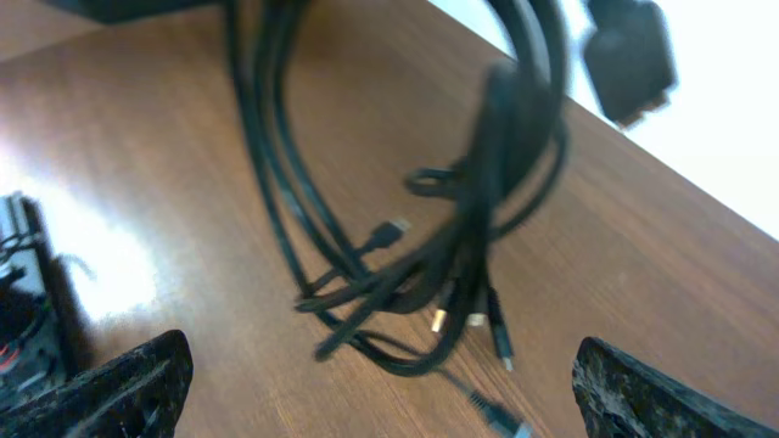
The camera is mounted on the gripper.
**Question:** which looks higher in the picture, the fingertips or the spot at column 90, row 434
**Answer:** the fingertips

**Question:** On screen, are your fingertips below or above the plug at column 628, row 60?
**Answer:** below

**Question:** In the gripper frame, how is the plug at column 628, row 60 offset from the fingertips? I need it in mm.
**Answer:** 52 millimetres to the right; 67 millimetres up; 18 millimetres forward

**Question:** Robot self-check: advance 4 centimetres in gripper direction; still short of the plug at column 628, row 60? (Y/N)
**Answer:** N

